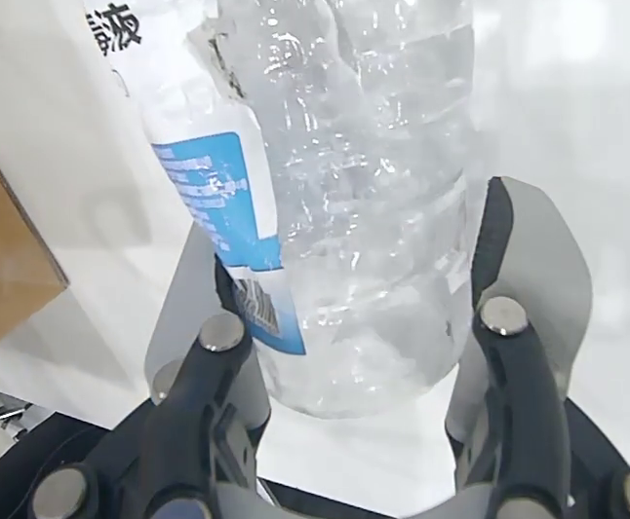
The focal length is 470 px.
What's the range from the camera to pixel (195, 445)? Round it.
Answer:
I'd estimate 8 centimeters.
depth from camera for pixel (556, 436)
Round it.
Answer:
I'd estimate 7 centimeters.
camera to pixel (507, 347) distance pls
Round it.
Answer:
It's 8 centimeters away.
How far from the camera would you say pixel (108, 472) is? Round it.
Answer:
Estimated at 8 centimeters.
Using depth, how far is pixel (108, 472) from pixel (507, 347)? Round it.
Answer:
I'd say 6 centimeters.
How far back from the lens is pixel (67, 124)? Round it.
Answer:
Looks like 21 centimeters.
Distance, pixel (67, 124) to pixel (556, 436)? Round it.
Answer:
Close to 21 centimeters.
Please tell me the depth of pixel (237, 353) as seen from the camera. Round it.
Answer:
It's roughly 9 centimeters from the lens.
